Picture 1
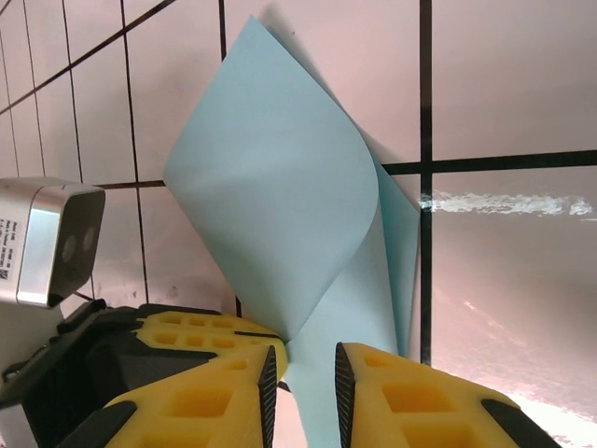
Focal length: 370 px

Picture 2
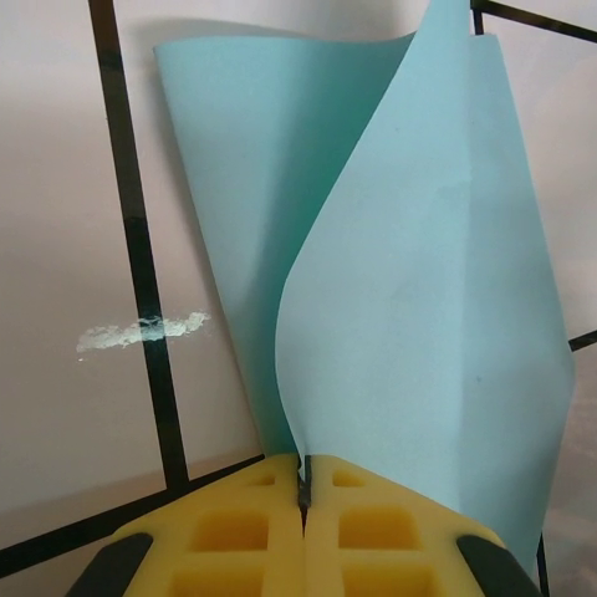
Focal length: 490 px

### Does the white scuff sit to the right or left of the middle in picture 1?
right

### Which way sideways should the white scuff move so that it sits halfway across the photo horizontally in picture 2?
right

